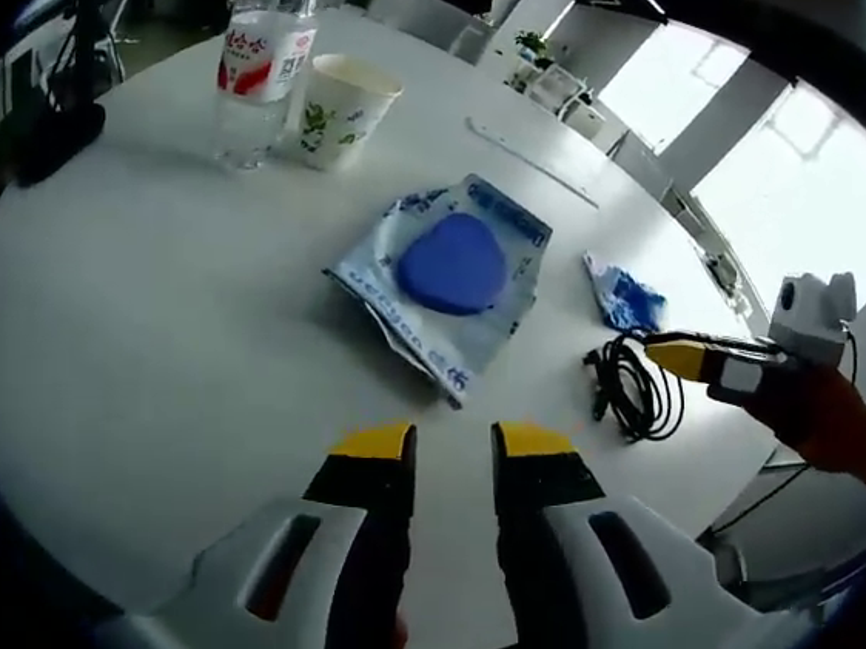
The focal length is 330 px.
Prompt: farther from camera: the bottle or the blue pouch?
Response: The more distant is the blue pouch.

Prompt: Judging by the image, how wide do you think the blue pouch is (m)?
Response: It's about 0.070 metres across.

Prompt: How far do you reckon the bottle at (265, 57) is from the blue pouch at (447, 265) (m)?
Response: It's about 0.183 metres.

